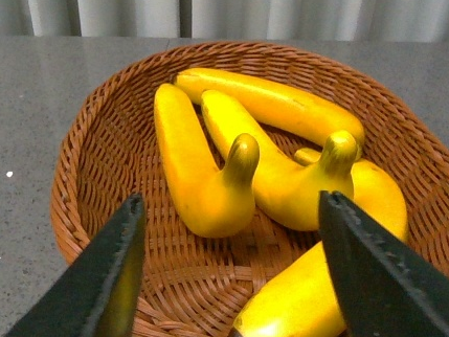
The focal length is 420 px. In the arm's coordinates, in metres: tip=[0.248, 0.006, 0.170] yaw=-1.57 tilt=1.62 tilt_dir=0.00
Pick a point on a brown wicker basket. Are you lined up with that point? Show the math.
Brown wicker basket: at (200, 281)
Spot straight below the gripper: below the image
Offset right in the image ≈ 0.000 m
Offset up in the image ≈ 0.097 m
Image right, in the arm's axes = (cos(yaw), sin(yaw)) = (cos(-1.57), sin(-1.57)) = (0.001, -1.000)
Image up, in the arm's axes = (-sin(yaw), cos(yaw)) = (1.000, 0.001)
Move = offset right · image right + offset up · image up = 0.000 · (0.001, -1.000) + 0.097 · (1.000, 0.001) = (0.097, 0.000) m
New position = tip + move = (0.248, 0.006) + (0.097, 0.000) = (0.345, 0.006) m
Length of the move = √(0.097² + 0.000²) = 0.097 m
Lined up (within 0.02 m)? 0.097 ≥ 0.02, so no
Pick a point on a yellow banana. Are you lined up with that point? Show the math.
Yellow banana: at (282, 106)
Spot straight below the gripper: below the image
Offset right in the image ≈ 0.077 m
Offset up in the image ≈ 0.250 m
Image right, in the arm's axes = (cos(yaw), sin(yaw)) = (cos(-1.57), sin(-1.57)) = (0.001, -1.000)
Image up, in the arm's axes = (-sin(yaw), cos(yaw)) = (1.000, 0.001)
Move = offset right · image right + offset up · image up = 0.077 · (0.001, -1.000) + 0.250 · (1.000, 0.001) = (0.250, -0.077) m
New position = tip + move = (0.248, 0.006) + (0.250, -0.077) = (0.498, -0.071) m
Length of the move = √(0.250² + (-0.077)²) = 0.262 m
Lined up (within 0.02 m)? 0.262 ≥ 0.02, so no
